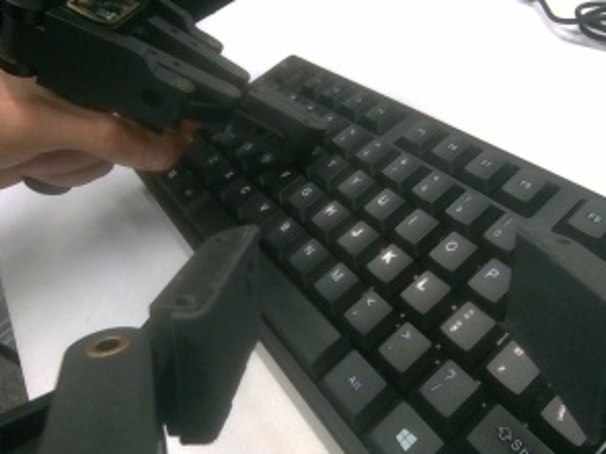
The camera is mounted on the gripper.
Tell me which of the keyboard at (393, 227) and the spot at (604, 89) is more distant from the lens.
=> spot at (604, 89)
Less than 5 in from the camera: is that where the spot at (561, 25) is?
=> No
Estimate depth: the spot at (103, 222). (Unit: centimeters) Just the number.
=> 27.9
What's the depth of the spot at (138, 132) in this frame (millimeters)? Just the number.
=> 206
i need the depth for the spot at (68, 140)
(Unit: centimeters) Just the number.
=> 20.4
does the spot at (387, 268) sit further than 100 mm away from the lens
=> Yes
